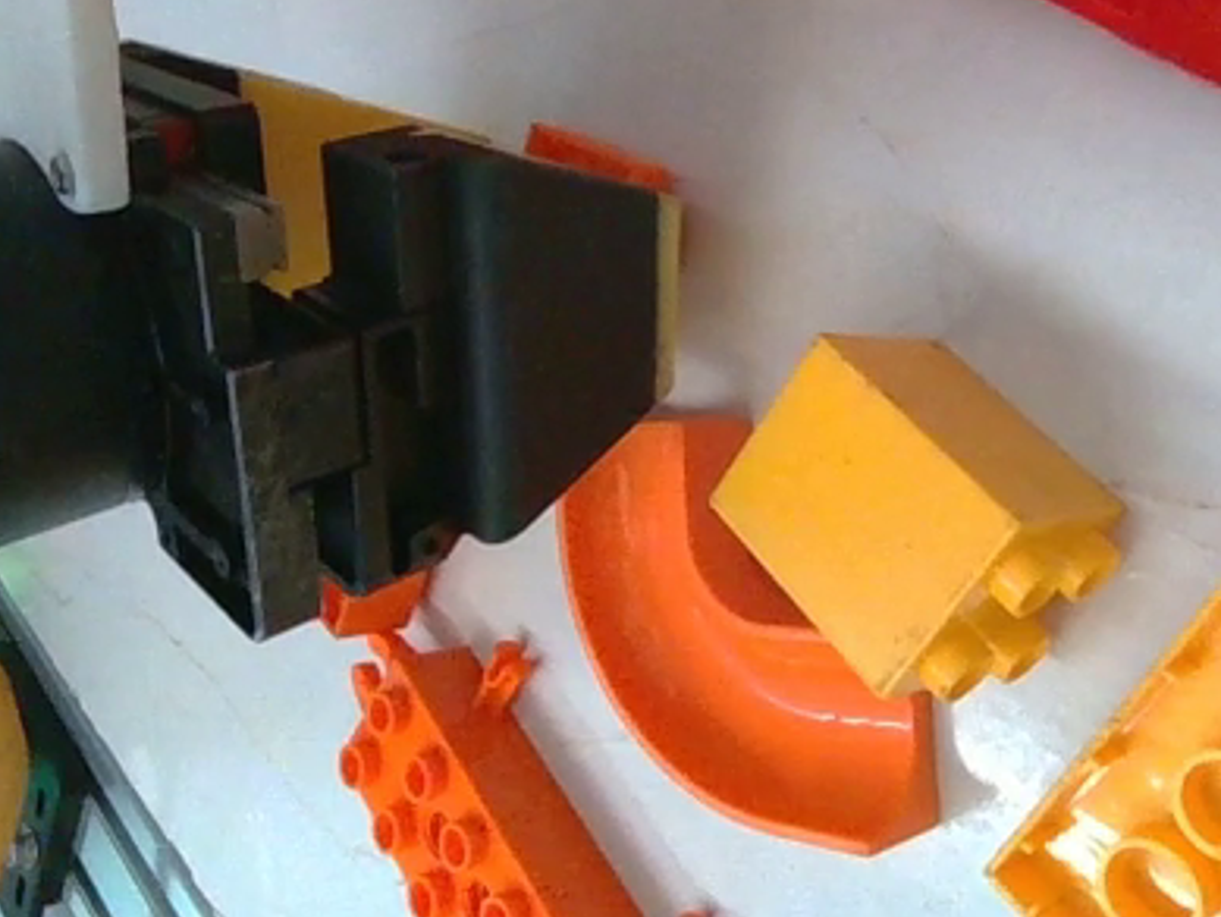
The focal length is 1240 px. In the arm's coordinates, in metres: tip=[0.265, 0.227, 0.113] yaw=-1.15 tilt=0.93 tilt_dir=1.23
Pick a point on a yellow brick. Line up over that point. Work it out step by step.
Yellow brick: pixel (908, 504)
Where the gripper would land: (1150, 596)
Error right in the image: about -0.018 m
Error up in the image: about 0.013 m
Image right, in the arm's axes = (cos(yaw), sin(yaw)) = (cos(-1.15), sin(-1.15)) = (0.408, -0.913)
Image up, in the arm's axes = (-sin(yaw), cos(yaw)) = (0.913, 0.408)
Move = error right * image right + error up * image up = -0.018 * (0.408, -0.913) + 0.013 * (0.913, 0.408) = (0.005, 0.022) m
Goal = tip + move = (0.265, 0.227) + (0.005, 0.022) = (0.270, 0.249) m
Distance to move = sqrt(0.005^2 + 0.022^2) = 0.023 m
Already lined up (within 0.02 m)? 0.023 >= 0.02, so no
